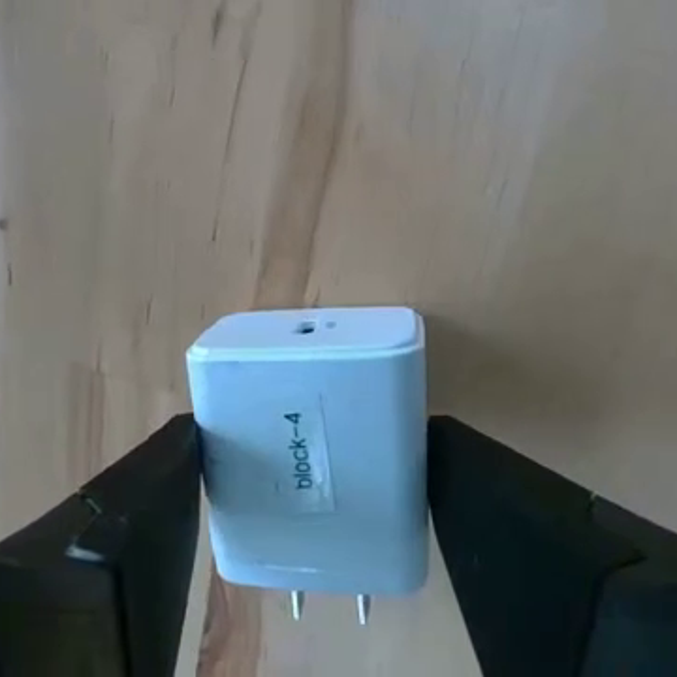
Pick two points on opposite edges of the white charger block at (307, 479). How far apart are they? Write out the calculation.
Physical size ≈ 4.8 cm
Endpoints: (305, 309), (309, 591)
Size in pixels = √((309 - 305)² + (591 - 309)²) = 282 px
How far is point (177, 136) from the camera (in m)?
0.115
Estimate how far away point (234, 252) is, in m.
0.119
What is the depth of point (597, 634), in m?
0.060
